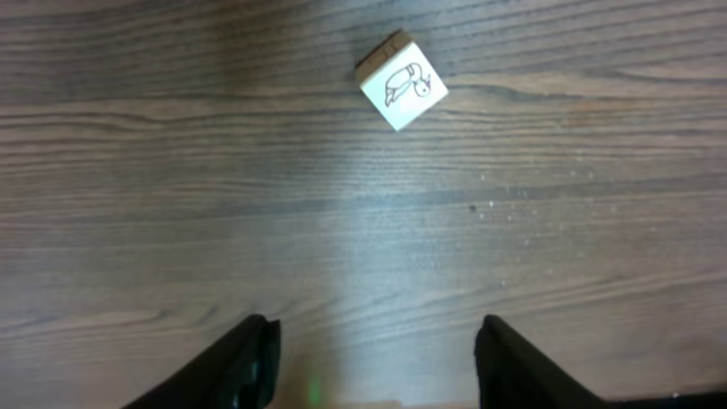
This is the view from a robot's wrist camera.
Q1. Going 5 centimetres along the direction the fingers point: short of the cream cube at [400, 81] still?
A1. yes

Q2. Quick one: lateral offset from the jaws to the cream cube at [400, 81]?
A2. right: 0.7 inches

